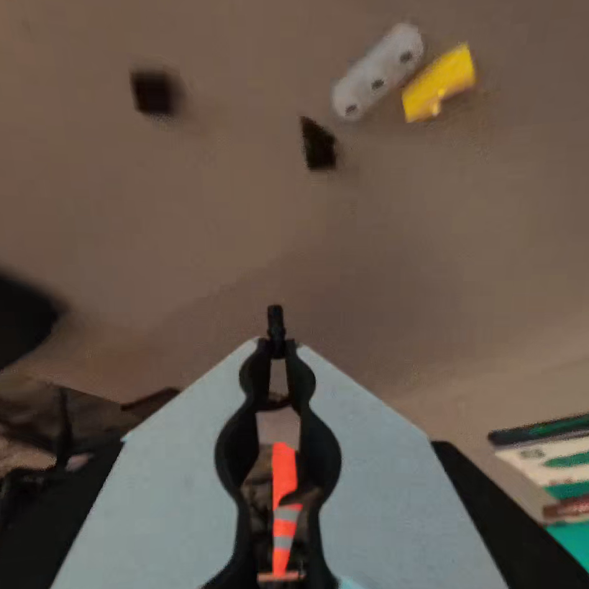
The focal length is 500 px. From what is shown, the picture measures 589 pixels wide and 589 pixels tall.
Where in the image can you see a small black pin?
[274,321]

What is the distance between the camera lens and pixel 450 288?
21.1cm

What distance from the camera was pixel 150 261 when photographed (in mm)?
187

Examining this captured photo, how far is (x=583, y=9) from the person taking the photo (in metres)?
0.125

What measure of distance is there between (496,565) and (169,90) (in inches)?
4.87

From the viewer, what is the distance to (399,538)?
0.070 meters

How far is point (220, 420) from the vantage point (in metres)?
0.098

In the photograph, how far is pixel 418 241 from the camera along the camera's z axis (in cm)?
18.6

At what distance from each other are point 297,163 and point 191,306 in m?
0.084

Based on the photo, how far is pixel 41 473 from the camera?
1.611 m

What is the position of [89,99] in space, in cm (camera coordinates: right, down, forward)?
(-5.1, -4.6, 13.5)

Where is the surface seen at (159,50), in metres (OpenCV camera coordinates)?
(-0.030, -0.053, 0.127)

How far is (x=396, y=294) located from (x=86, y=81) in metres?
0.133

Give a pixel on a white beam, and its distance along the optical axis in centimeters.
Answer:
(376, 69), 13.1 centimeters

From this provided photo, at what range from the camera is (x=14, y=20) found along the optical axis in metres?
0.120
